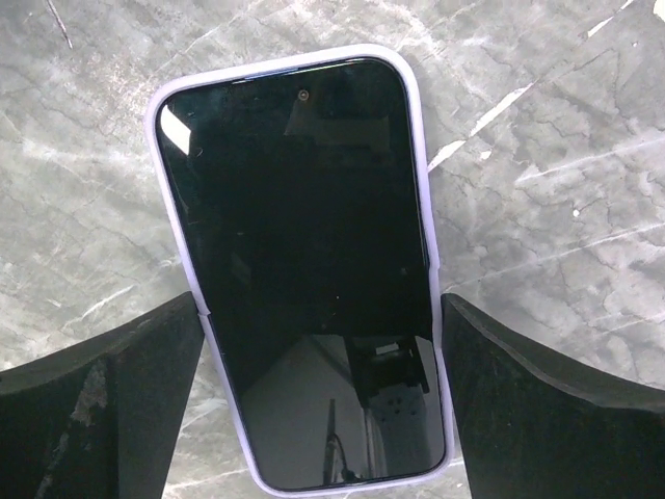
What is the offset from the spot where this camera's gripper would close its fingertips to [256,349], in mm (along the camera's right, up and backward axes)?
(-21, -15, -2)

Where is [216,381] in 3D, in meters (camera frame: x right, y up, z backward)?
(-0.042, -0.048, -0.165)

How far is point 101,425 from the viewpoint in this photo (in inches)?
3.40

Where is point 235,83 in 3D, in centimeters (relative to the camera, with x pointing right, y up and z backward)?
(-2.6, 4.5, -12.2)

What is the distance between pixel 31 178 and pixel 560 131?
0.532ft

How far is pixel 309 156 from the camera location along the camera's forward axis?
0.423ft

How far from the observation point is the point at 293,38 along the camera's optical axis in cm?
12.5

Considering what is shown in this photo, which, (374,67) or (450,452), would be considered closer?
(374,67)

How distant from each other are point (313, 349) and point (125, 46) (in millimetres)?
107

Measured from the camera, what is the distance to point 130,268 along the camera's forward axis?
0.149 metres

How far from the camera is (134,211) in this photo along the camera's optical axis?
0.142 metres

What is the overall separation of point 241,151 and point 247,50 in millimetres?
28

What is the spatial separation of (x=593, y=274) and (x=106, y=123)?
0.163 meters

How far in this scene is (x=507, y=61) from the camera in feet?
0.418

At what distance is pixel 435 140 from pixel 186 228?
79 mm

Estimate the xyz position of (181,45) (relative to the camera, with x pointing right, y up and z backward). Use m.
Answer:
(-0.042, 0.057, -0.125)

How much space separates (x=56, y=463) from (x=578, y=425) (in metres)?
0.080

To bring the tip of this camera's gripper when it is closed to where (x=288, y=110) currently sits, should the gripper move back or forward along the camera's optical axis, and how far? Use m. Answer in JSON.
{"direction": "back", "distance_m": 0.025}

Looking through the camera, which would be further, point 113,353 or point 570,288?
point 570,288

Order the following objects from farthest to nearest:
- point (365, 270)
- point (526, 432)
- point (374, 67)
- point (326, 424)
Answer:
point (326, 424)
point (365, 270)
point (374, 67)
point (526, 432)

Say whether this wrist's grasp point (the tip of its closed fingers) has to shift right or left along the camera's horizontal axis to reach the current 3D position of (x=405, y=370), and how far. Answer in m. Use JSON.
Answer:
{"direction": "right", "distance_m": 0.030}

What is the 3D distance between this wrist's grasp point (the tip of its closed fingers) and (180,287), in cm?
4.7

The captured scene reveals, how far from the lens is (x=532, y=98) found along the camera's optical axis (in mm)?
131

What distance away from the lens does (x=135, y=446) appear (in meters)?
0.100

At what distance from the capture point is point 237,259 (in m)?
0.139

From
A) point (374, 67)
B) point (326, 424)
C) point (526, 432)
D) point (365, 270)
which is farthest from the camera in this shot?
point (326, 424)

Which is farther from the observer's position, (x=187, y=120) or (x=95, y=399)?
(x=187, y=120)
